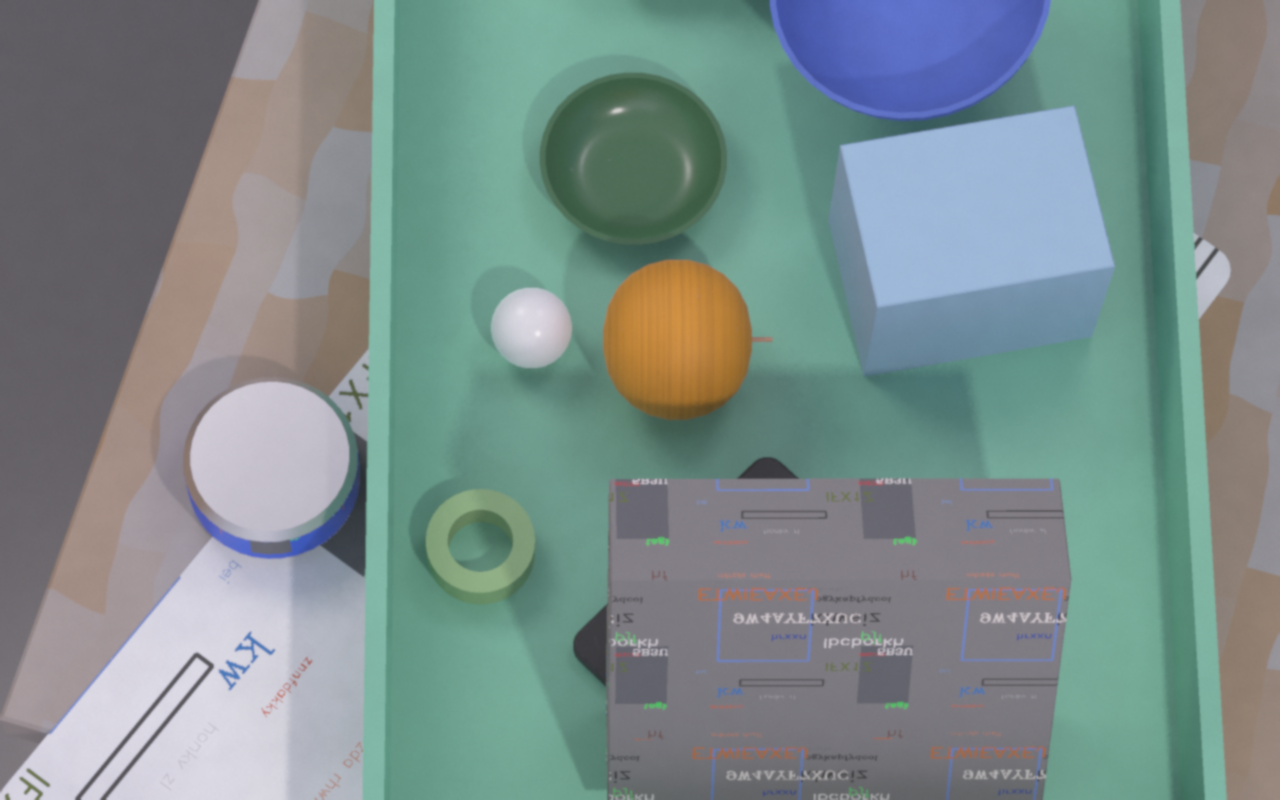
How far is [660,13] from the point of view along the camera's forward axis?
218.1cm

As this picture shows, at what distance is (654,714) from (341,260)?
31.8 centimetres

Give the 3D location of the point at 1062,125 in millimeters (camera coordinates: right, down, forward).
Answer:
(205, -133, 2059)

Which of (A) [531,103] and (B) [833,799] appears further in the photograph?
(A) [531,103]

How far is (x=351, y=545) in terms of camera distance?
208.0 cm

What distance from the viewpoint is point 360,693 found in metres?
2.054

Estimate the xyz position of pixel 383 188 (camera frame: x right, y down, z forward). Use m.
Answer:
(-0.125, -0.103, 2.065)

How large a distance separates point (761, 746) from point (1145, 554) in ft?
0.773

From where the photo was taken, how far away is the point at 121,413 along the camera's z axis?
210.2 cm

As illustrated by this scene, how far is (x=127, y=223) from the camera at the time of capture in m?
3.162

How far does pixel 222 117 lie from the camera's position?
2159 millimetres

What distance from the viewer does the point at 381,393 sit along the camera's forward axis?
202.8cm

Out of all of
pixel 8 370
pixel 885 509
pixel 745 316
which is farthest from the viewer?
pixel 8 370

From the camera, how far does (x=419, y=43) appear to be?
7.126 ft

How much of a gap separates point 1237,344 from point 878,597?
31.7cm

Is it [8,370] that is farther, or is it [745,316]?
[8,370]

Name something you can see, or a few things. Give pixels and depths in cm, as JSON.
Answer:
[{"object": "bowl", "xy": [633, 158], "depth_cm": 214.8}]

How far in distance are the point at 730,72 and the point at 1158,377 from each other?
26.9 cm
